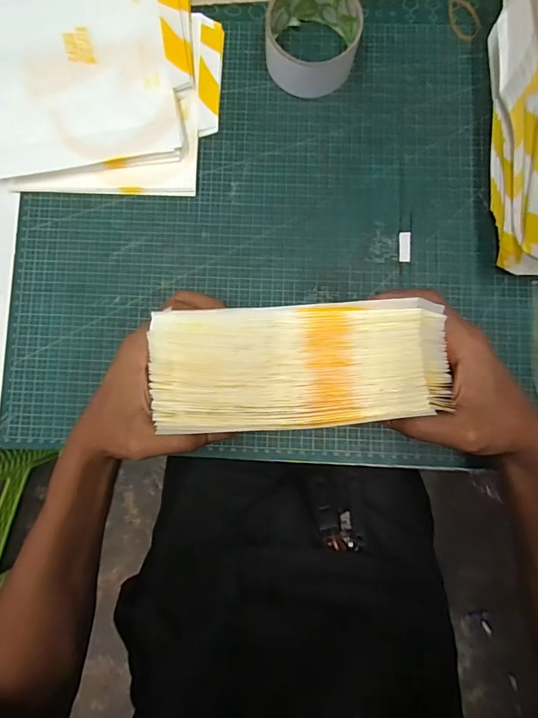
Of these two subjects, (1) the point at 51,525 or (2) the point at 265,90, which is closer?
(1) the point at 51,525

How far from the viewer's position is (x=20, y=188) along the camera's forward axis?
1.295ft

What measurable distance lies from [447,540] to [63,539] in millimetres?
969

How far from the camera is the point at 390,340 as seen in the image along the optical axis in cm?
28.3

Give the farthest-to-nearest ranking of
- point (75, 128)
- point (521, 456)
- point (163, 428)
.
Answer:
point (75, 128) > point (521, 456) > point (163, 428)

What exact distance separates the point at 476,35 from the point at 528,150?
0.16 meters

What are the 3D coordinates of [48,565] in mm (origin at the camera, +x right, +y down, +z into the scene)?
(-166, 154, 338)

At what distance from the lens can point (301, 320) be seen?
0.28 m

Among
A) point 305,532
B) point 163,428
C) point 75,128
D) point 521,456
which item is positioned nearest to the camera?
point 163,428

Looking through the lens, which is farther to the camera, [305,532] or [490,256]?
[305,532]

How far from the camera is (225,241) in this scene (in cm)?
39.9

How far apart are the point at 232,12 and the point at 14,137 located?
9.40 inches

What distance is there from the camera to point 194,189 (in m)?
0.39

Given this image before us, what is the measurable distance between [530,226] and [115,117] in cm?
36.3

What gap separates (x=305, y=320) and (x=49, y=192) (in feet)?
0.94

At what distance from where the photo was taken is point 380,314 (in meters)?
0.28

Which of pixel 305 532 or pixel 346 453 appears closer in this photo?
pixel 346 453

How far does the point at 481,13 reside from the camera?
15.85 inches

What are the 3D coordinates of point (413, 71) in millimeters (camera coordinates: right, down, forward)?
(139, -274, 408)

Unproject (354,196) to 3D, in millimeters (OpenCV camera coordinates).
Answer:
(79, -151, 400)

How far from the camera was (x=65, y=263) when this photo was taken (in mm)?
396

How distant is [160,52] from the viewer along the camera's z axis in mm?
386

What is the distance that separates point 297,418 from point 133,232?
0.24 meters
